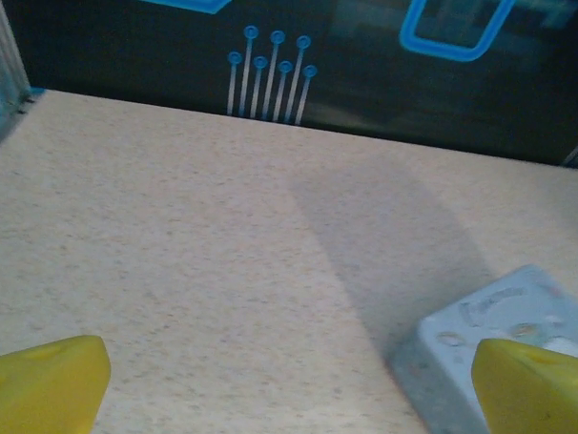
Prompt: I need to know which of the spot at pixel <322, 30> and the spot at pixel <413, 418> is farther from the camera. Tell me briefly.
Response: The more distant is the spot at pixel <322, 30>.

Prompt: Tell which is farther away: the spot at pixel <427, 287> or the spot at pixel <539, 131>. Tell me briefly.
Response: I think the spot at pixel <539, 131>.

Prompt: What's the camera's distance to the spot at pixel <534, 239>? Tell me briefly.
Response: Maybe 0.522 m.

Prompt: Let me know the depth of the spot at pixel <565, 232>. Tell me briefly.
Response: It's about 0.549 m away.

Prompt: Find the distance between the spot at pixel <384, 101> and the camera. Tell me briefly.
Response: Maybe 0.596 m.

Prompt: Give the 3D distance separating the spot at pixel <534, 239> and the spot at pixel <427, 287>. Tell me briefly.
Response: Around 0.216 m, point to point.

